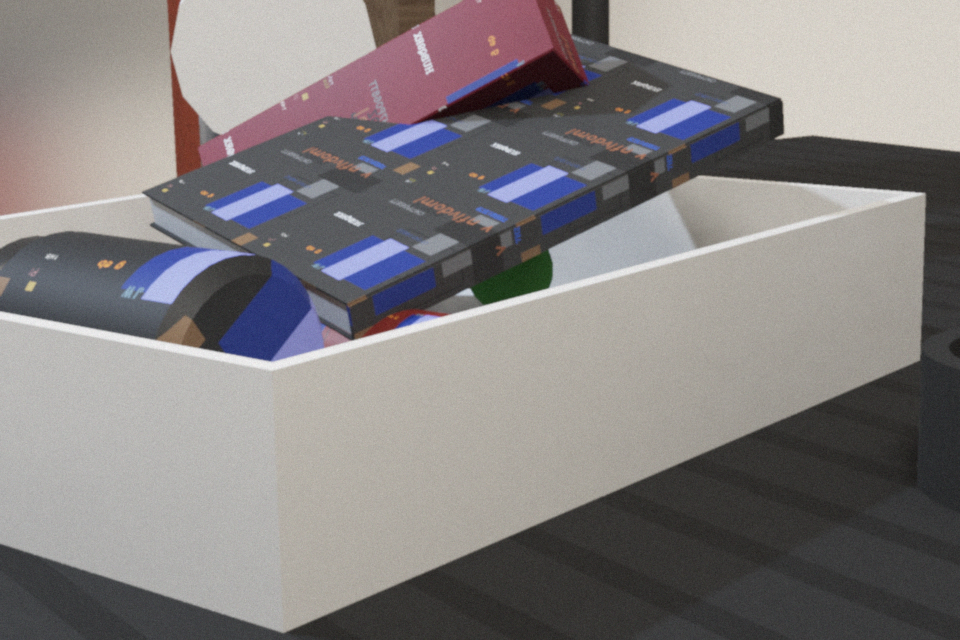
When you look at this photo, can you tell me which of the two, pixel (x=183, y=165) or the book at (x=462, y=183), is positioned farther away from the camera that took it?
(A) pixel (x=183, y=165)
(B) the book at (x=462, y=183)
-> (A) pixel (x=183, y=165)
How far away does pixel (x=238, y=117) sit from the point where this was shot?
(A) 53.8cm
(B) 177.2cm
(C) 97.6cm
-> (C) 97.6cm
What's the spatial distance between the book at (x=462, y=183) and pixel (x=437, y=554)?
(A) 20.6cm
(B) 11.1cm
-> (A) 20.6cm
Tell me how far into the scene pixel (x=441, y=91) sits, measured from the camera.
(A) 285.0cm
(B) 76.9cm
(C) 148.0cm
(D) 548.7cm
-> (B) 76.9cm
Pixel (x=108, y=309) is it farther from camera than pixel (x=717, y=172)?
(A) No
(B) Yes
-> (A) No
